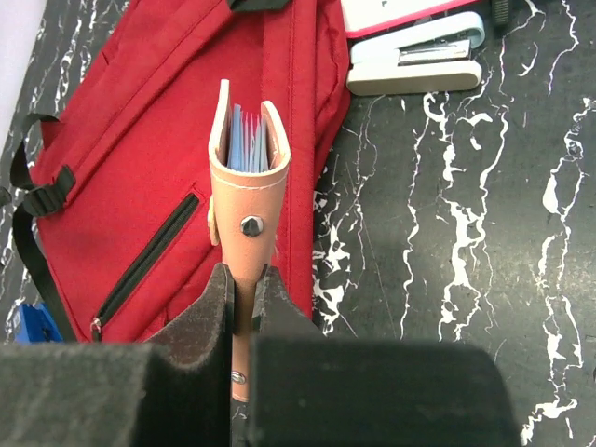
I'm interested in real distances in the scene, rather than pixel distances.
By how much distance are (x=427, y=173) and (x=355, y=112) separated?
89mm

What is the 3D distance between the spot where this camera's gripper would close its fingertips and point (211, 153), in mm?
56

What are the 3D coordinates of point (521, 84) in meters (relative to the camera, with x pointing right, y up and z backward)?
(0.168, 0.105, -0.315)

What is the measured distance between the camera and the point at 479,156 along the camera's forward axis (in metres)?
0.316

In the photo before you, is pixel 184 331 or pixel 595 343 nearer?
pixel 184 331

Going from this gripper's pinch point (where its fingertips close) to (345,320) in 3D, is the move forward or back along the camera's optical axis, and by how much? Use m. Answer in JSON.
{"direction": "forward", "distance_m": 0.183}

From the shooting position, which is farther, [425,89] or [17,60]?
[17,60]

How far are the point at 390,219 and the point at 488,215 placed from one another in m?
0.071

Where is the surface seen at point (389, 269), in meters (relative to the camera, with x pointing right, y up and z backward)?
(0.072, -0.037, -0.326)

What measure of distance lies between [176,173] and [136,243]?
75mm

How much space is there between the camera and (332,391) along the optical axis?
32 millimetres

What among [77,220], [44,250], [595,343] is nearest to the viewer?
[595,343]

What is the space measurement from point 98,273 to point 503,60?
40.0 cm

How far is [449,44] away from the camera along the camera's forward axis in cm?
32.1

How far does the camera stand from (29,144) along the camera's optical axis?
59.9cm

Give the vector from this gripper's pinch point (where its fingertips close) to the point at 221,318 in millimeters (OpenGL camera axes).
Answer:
(0, -3, 56)

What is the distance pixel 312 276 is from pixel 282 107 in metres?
0.143

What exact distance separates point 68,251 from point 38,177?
4.82 inches

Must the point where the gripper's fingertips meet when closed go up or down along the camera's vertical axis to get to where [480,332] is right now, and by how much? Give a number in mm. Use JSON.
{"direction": "down", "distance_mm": 58}

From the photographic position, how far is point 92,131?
0.398 metres

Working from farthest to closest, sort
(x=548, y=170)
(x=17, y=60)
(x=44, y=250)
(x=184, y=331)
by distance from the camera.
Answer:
(x=17, y=60) > (x=44, y=250) > (x=548, y=170) > (x=184, y=331)

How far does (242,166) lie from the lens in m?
0.115

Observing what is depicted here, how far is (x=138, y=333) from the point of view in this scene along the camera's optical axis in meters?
0.369

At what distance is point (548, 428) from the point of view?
0.860 feet

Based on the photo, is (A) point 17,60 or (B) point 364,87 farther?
(A) point 17,60

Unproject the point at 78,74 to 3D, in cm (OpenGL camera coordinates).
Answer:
(-32.6, 22.1, -57.8)

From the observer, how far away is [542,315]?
0.908 feet
